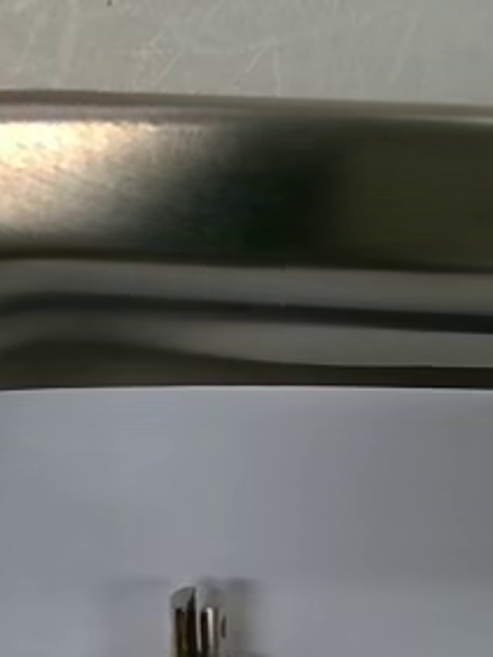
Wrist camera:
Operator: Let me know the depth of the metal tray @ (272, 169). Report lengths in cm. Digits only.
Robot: 6.6
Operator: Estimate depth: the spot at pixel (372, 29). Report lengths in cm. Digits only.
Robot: 9.5
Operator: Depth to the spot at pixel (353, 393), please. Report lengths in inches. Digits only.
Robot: 3.8
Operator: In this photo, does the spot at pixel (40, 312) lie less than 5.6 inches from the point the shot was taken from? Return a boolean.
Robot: True
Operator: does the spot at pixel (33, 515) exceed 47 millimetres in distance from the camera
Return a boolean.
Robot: True
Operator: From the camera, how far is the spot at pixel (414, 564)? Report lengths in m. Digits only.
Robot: 0.100
